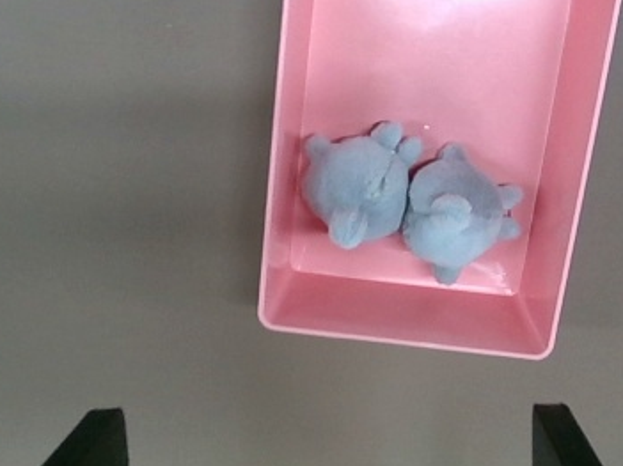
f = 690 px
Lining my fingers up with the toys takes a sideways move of four centimetres right.
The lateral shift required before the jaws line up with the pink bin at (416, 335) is five centimetres right.
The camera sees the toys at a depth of sixty centimetres.
